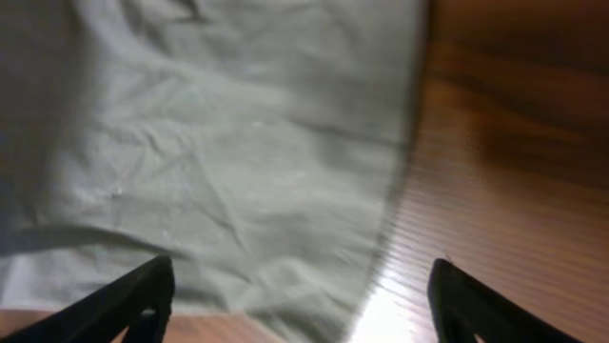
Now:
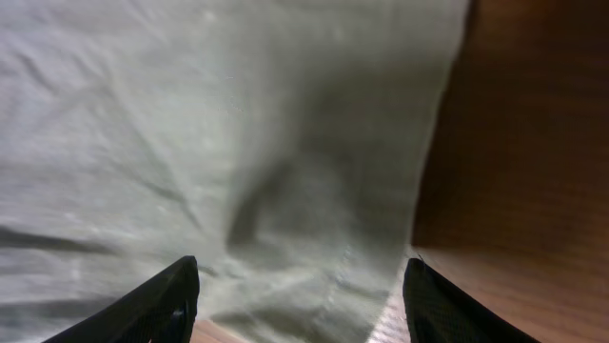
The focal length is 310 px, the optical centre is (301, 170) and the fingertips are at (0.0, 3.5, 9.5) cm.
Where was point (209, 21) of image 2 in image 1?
[257, 126]
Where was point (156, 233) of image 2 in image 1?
[215, 250]
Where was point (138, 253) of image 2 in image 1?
[202, 261]
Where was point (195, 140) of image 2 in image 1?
[244, 193]
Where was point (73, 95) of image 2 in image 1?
[173, 158]
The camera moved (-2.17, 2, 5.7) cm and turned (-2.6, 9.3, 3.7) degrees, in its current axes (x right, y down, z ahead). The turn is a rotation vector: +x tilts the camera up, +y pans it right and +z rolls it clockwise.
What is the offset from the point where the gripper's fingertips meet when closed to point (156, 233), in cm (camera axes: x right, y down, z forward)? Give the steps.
In image 1: (215, 250)
Lens distortion: small
Corrected for the turn = (215, 250) rotated by (2.6, -9.3, -3.7) degrees = (164, 247)
Shift in y = 247 - 233 = 14 px
Pixels from centre = 247 - 170 = 77 px
Depth = (focal length * move down - pixels from centre * move ahead) / shift = (310 * 2 - 77 * 5.7) / 14 = (620 - 438.9) / 14 = 181.1 / 14 = 12.9 cm
Right of the camera = (x - centre x) * depth / focal length = (156 - 301) * 12.9 / 310 = -6.0 cm
Down from the camera = (y - centre y) * depth / focal length = (233 - 170) * 12.9 / 310 = 2.6 cm
Offset = (right, down, depth) - fingertips = (-6.0, 2.6, 12.9) - (0.0, 3.5, 9.5) = (-6.0, -0.9, 3.4) cm
Between the fingers? no
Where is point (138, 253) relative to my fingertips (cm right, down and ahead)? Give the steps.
In image 1: (202, 261)
Lens distortion: small, but the point shifts too little to triangulate reliably
Depth by eye ≈ 14.4 cm
Right of the camera = (x - centre x) * depth / focal length = (138 - 301) * 14.4 / 310 = -7.6 cm
Down from the camera = (y - centre y) * depth / focal length = (253 - 170) * 14.4 / 310 = 3.9 cm
Offset = (right, down, depth) - fingertips = (-7.6, 3.9, 14.4) - (0.0, 3.5, 9.5) = (-7.6, 0.4, 4.9) cm
Between the fingers? no
